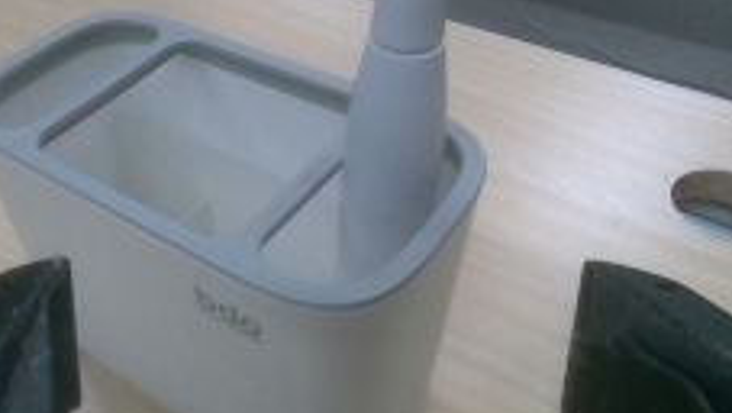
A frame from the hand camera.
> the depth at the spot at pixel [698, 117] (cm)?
The spot at pixel [698, 117] sits about 40.0 cm away.
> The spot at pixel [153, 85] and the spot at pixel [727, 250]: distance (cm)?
They're about 25.4 cm apart.
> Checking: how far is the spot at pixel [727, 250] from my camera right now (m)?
The depth is 0.329 m.
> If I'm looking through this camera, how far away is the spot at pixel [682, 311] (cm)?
Looks like 8.8 cm.
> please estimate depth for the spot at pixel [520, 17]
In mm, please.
Estimated at 1796 mm.
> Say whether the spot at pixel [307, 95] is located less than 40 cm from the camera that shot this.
yes
